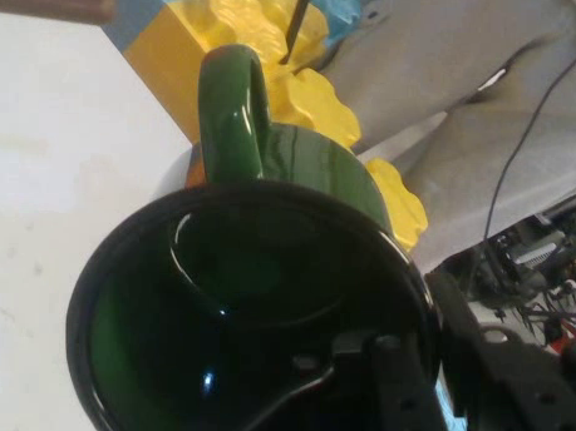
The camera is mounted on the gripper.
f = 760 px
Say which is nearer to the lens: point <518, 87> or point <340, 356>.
Point <340, 356>.

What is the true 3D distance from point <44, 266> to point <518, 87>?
62.9cm.

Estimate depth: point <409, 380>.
12.4cm.

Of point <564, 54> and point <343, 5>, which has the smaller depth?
Point <564, 54>.

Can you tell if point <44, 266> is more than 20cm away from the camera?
Yes.

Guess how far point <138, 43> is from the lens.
98.3cm.

